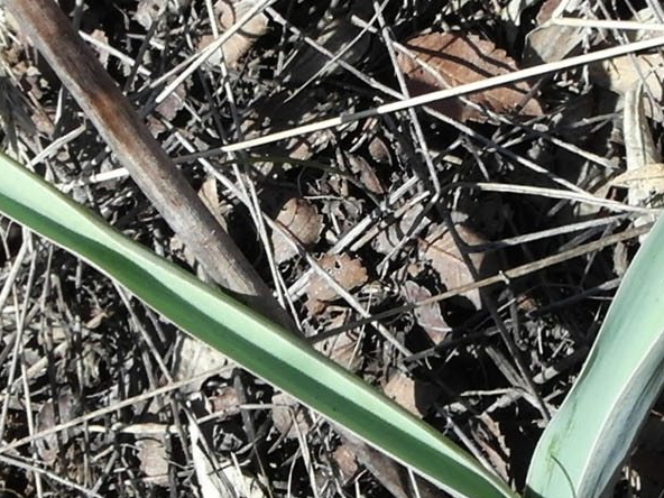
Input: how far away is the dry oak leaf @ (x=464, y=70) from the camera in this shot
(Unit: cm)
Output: 42.9 cm
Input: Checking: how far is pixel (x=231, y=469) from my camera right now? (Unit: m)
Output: 0.419 m
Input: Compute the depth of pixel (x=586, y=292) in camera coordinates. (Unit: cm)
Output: 40.6 cm
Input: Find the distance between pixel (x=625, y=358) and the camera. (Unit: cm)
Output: 30.5 cm
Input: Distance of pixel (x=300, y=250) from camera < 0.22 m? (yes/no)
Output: no
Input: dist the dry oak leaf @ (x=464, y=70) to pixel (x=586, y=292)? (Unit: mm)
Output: 67 mm
